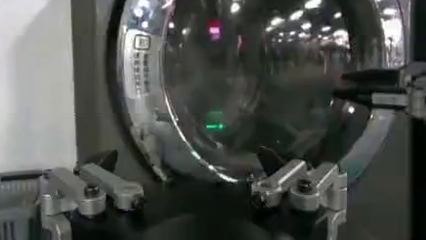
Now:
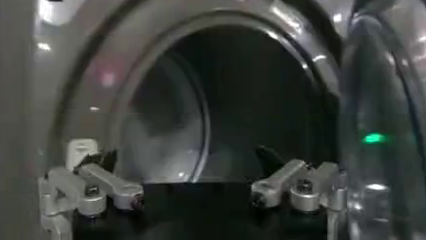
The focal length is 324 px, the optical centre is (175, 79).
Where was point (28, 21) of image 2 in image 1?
out of view
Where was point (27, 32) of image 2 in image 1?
out of view
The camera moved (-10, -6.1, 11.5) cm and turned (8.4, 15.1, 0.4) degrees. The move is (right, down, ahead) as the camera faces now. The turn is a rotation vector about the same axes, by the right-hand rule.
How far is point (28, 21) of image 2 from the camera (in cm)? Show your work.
Match in image 1: out of view, so can't triangulate
Depth ≈ 36.4 cm
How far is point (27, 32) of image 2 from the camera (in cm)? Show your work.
Match in image 1: out of view, so can't triangulate
Depth ≈ 36.3 cm
